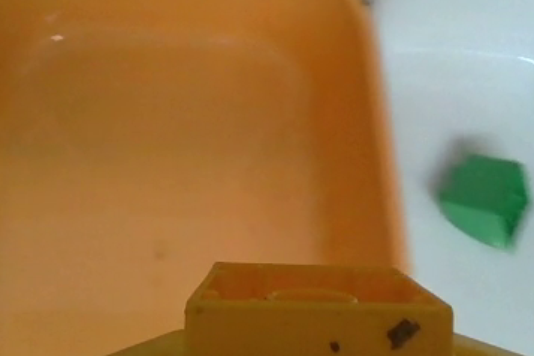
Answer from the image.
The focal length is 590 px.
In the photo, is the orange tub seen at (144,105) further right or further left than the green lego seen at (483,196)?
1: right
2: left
2
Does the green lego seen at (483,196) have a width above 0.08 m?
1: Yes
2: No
2
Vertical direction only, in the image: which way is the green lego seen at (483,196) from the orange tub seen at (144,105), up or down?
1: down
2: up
1
